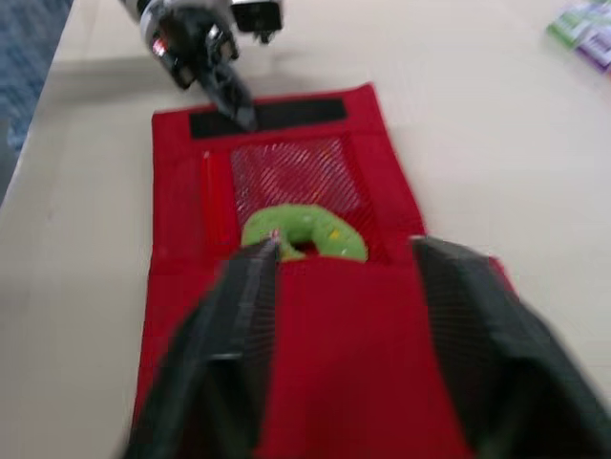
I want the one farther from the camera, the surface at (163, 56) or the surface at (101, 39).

the surface at (101, 39)

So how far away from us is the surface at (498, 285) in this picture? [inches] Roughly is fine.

3 inches

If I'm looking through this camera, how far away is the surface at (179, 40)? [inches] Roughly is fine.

11 inches

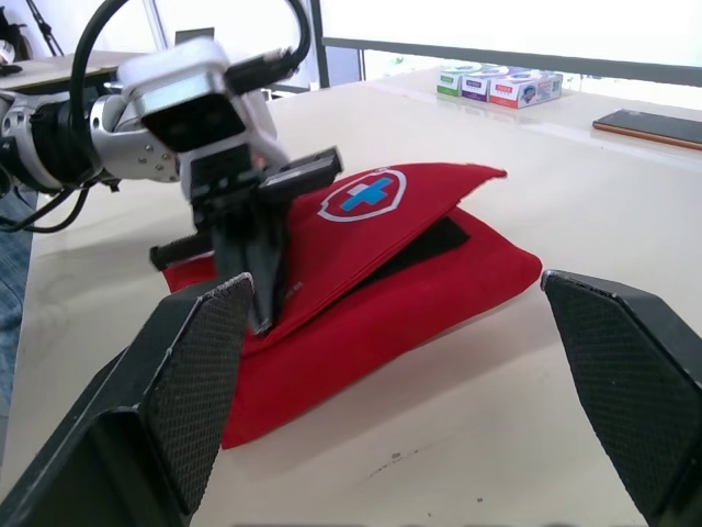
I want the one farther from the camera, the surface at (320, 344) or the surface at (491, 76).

the surface at (491, 76)

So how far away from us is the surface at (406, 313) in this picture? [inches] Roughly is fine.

8 inches

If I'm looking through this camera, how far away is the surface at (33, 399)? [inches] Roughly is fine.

9 inches

